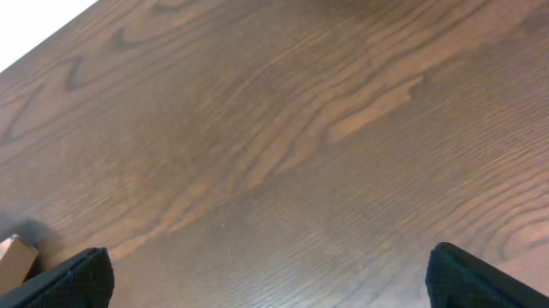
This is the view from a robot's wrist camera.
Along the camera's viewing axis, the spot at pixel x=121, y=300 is 84 millimeters out.
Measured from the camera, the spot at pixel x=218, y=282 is 395 millimeters away.
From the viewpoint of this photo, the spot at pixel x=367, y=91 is 377 millimeters away.
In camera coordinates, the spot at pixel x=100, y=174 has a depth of 448 millimeters.
